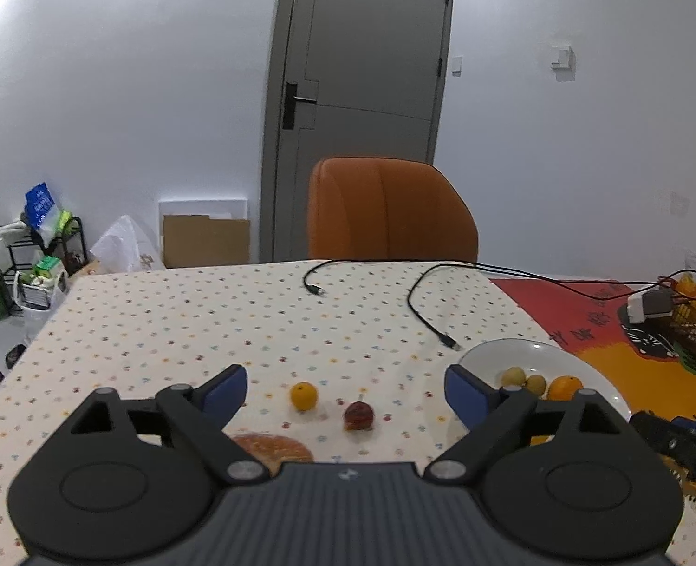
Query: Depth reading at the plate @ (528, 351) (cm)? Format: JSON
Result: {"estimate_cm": 35.0}
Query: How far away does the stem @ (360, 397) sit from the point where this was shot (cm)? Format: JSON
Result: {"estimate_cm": 31.1}
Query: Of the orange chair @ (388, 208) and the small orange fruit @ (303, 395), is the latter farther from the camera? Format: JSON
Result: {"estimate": false}
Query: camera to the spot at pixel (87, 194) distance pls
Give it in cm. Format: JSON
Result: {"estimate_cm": 136.2}
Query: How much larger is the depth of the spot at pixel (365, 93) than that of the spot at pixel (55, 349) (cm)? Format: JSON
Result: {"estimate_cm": 123.1}
